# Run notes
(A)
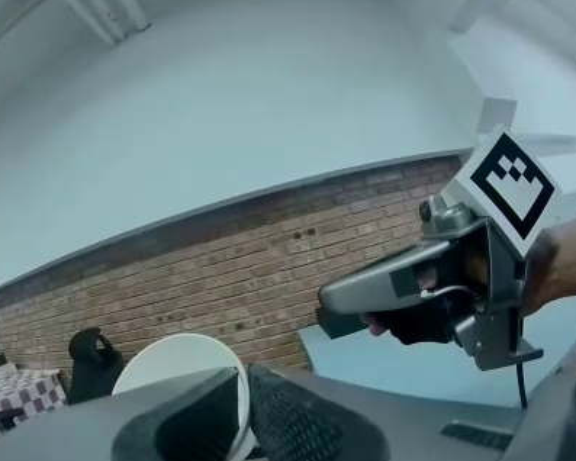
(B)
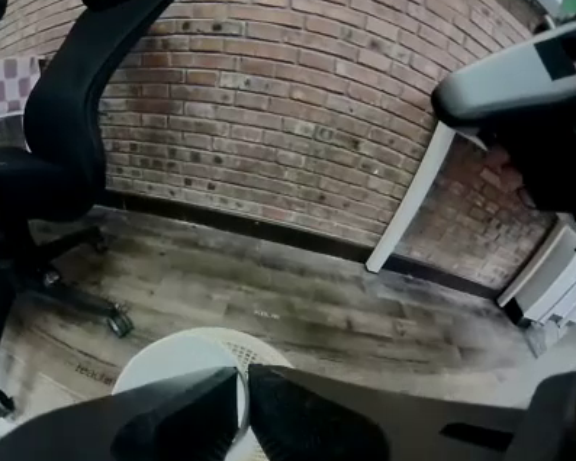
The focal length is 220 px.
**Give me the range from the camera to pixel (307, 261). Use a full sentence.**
The distance between the camera and pixel (307, 261) comes out to 0.939 meters.

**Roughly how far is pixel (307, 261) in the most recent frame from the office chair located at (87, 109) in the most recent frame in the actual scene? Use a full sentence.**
Between pixel (307, 261) in the most recent frame and the office chair located at (87, 109) in the most recent frame, the distance is 0.872 meters.

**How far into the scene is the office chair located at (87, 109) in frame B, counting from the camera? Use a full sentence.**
Along the camera's viewing axis, the office chair located at (87, 109) in frame B is 0.290 meters out.

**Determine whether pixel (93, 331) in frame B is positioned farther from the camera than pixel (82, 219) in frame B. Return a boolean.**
False

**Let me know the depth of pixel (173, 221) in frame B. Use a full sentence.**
From the lens, pixel (173, 221) in frame B is about 0.904 meters away.

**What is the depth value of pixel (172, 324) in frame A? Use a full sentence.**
The camera is separated from pixel (172, 324) in frame A by 0.921 meters.

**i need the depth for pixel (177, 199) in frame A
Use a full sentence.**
The distance between the camera and pixel (177, 199) in frame A comes out to 0.882 meters.

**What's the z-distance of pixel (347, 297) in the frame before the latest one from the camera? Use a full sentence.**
In camera coordinates, pixel (347, 297) in the frame before the latest one has a depth of 0.161 meters.

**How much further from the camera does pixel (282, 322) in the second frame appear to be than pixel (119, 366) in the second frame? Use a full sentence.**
Pixel (282, 322) in the second frame is farther from the camera than pixel (119, 366) in the second frame by 0.274 meters.

